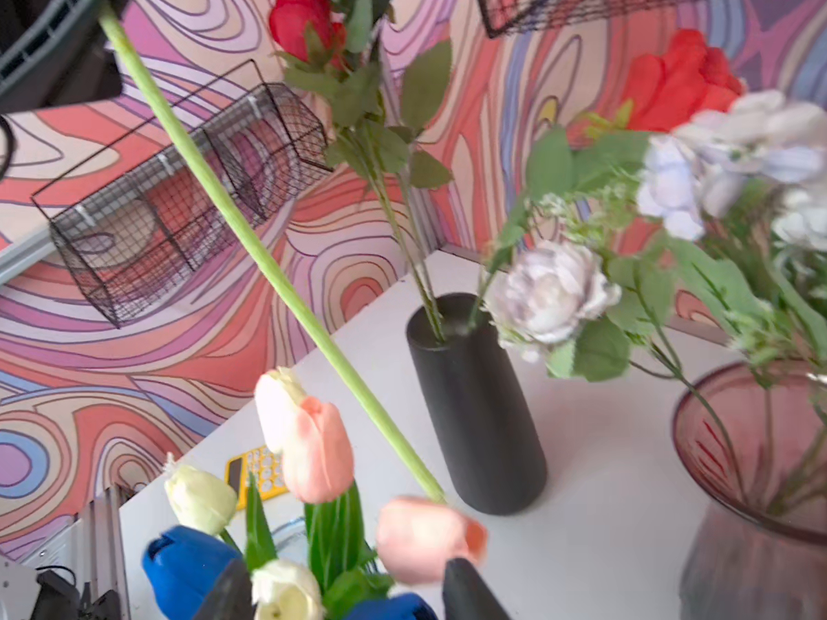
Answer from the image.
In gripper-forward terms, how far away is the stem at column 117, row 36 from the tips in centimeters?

13.1 centimeters

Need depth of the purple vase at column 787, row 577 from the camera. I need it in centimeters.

24.3 centimeters

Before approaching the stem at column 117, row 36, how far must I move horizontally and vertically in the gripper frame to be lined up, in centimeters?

left: 8.5 centimeters / up: 9.9 centimeters

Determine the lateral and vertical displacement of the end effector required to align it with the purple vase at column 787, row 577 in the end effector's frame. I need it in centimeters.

right: 23.2 centimeters / down: 13.4 centimeters

